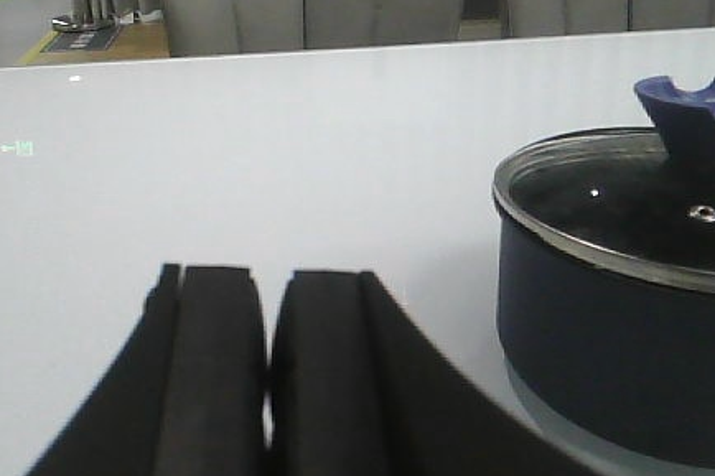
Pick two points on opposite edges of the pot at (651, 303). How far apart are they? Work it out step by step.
Real span: about 15.5 cm
Opposite edges: (649, 79), (649, 453)
Span in the image = 453 - 79 = 374 px
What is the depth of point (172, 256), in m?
0.511
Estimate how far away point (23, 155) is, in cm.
67.1
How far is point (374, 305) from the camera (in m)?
0.102
